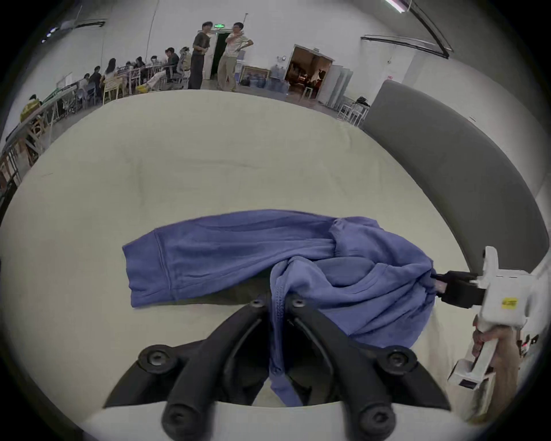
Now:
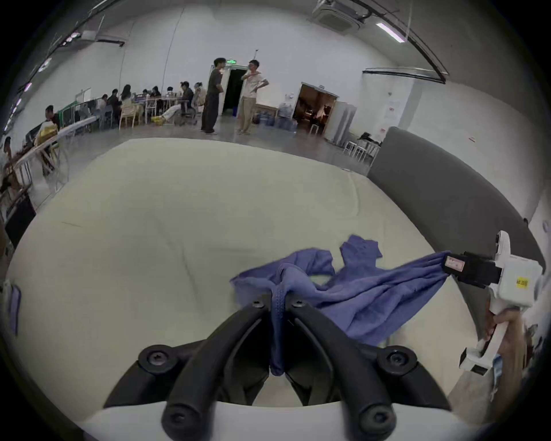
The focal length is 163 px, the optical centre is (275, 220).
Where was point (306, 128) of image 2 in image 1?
[300, 91]
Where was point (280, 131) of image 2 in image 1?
[271, 92]
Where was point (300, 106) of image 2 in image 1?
[293, 70]
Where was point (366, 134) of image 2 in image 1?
[362, 99]
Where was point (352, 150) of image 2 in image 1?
[347, 114]
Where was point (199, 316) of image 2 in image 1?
[140, 230]
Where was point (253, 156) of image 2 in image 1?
[236, 99]
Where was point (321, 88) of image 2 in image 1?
[316, 51]
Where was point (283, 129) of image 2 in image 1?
[275, 90]
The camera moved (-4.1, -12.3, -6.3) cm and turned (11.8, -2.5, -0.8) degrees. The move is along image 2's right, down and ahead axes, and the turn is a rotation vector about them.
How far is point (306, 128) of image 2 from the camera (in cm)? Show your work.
Same point in image 1: (300, 91)
Lens distortion: too large to triangulate
Depth ≈ 673.5 cm
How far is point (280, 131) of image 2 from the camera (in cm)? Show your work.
Same point in image 1: (271, 92)
Lens distortion: too large to triangulate
Depth ≈ 513.4 cm
